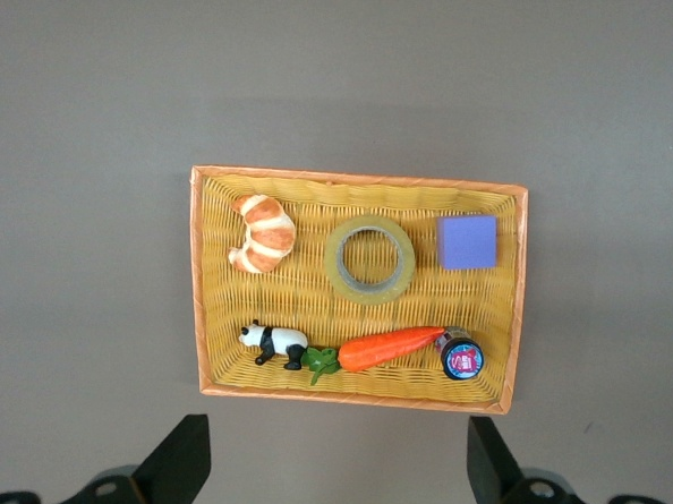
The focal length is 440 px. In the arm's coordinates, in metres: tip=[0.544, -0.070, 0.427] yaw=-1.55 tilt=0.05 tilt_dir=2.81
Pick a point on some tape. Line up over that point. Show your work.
Tape: at (364, 293)
Going straight down, the gripper lands at: (364, 280)
Error right in the image ≈ 0.002 m
Error up in the image ≈ -0.011 m
Image right, in the arm's axes = (cos(yaw), sin(yaw)) = (cos(-1.55), sin(-1.55)) = (0.021, -1.000)
Image up, in the arm's axes = (-sin(yaw), cos(yaw)) = (1.000, 0.021)
Move = error right × image right + error up × image up = 0.002 × (0.021, -1.000) + (-0.011) × (1.000, 0.021) = (-0.011, -0.002) m
New position = tip + move = (0.544, -0.070) + (-0.011, -0.002) = (0.533, -0.072) m
Distance to move = √((-0.011)² + (-0.002)²) = 0.011 m
Lined up to begin with (within 0.02 m)? 0.011 < 0.02, so yes
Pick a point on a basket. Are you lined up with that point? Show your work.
Basket: at (292, 297)
Going straight down, the gripper lands at: (364, 280)
Error right in the image ≈ -0.096 m
Error up in the image ≈ -0.021 m
Image right, in the arm's axes = (cos(yaw), sin(yaw)) = (cos(-1.55), sin(-1.55)) = (0.021, -1.000)
Image up, in the arm's axes = (-sin(yaw), cos(yaw)) = (1.000, 0.021)
Move = error right × image right + error up × image up = -0.096 × (0.021, -1.000) + (-0.021) × (1.000, 0.021) = (-0.023, 0.096) m
New position = tip + move = (0.544, -0.070) + (-0.023, 0.096) = (0.521, 0.026) m
Distance to move = √((-0.023)² + 0.096²) = 0.099 m
Lined up (within 0.02 m)? 0.099 ≥ 0.02, so no
